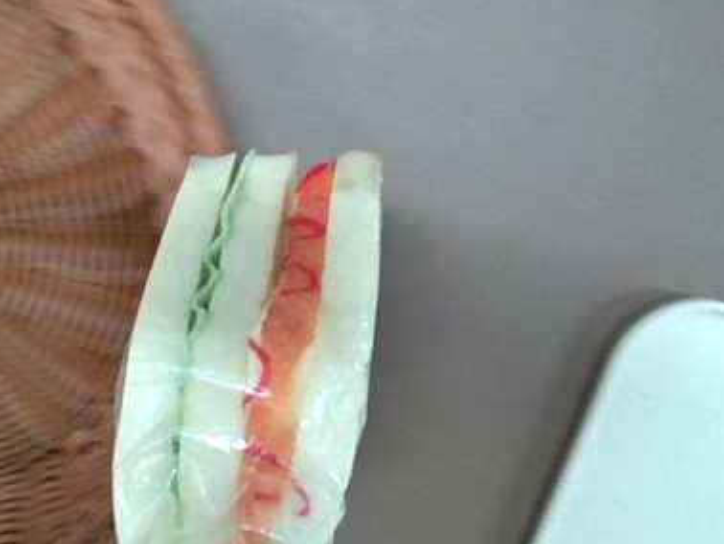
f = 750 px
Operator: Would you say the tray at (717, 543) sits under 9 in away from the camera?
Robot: No
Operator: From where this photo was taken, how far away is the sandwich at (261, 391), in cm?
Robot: 14.0 cm
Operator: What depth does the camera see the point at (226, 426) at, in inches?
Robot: 5.4 in
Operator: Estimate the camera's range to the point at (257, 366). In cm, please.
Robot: 14.2 cm
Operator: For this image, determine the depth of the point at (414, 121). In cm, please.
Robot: 30.1 cm
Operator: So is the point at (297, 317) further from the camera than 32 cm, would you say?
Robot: No
